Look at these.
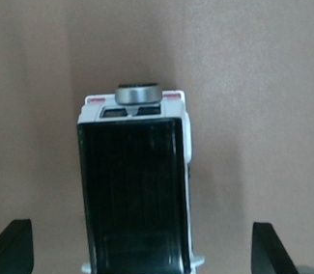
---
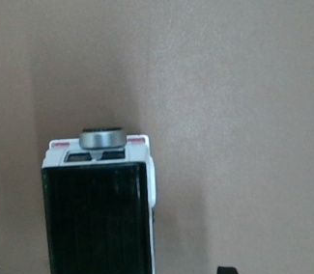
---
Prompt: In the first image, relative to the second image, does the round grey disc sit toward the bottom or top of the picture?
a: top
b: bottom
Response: a

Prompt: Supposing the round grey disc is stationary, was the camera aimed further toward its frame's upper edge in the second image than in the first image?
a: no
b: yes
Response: b

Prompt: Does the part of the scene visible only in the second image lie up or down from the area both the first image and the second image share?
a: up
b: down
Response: a

